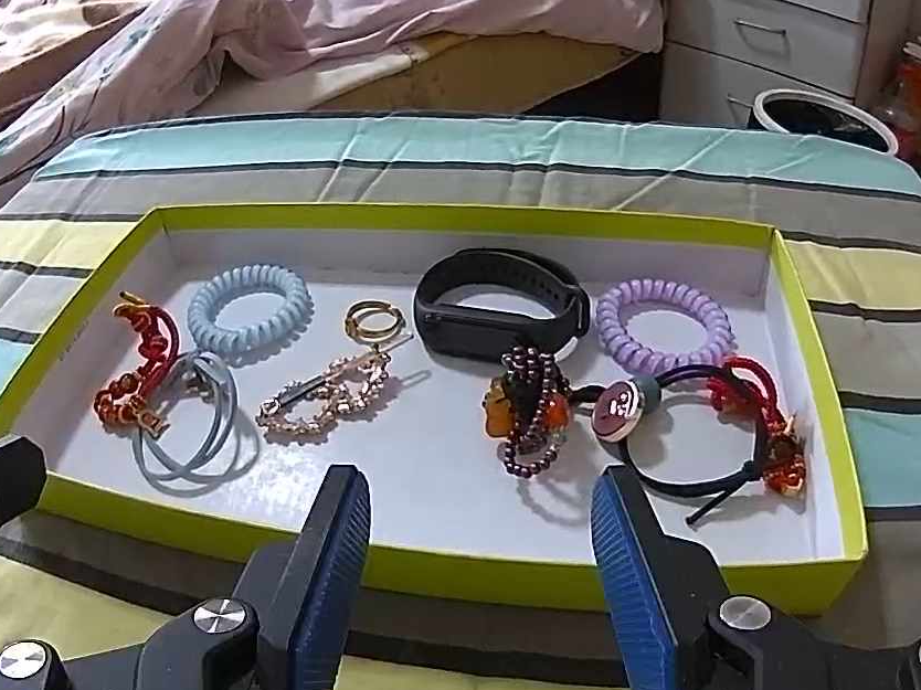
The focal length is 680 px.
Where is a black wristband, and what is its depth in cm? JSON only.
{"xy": [477, 335], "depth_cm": 24.3}
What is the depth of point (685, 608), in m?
0.079
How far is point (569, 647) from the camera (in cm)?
16.9
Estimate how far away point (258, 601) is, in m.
0.081
